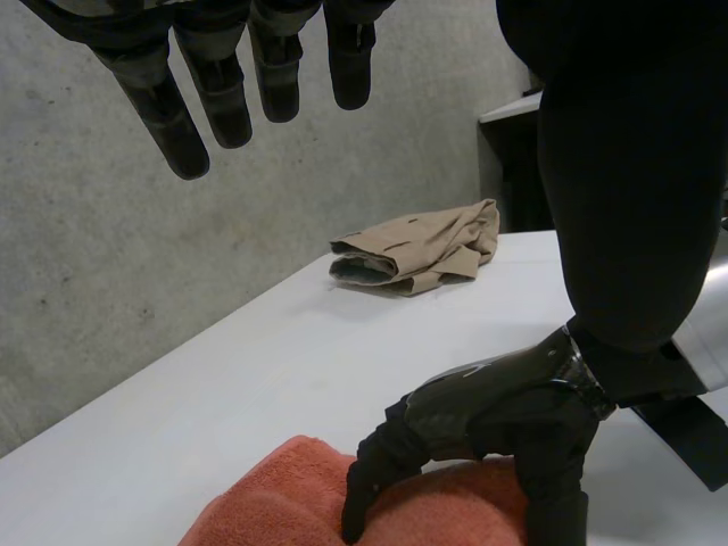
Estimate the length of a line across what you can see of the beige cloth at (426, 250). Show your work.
True size: about 27.5 cm
Endpoints: (331, 274), (497, 233)
Apparent size = sqrt((497 - 331)^2 + (274 - 233)^2) = 171 px
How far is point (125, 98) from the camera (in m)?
0.67
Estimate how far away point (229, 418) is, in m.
0.47
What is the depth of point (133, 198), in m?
0.68
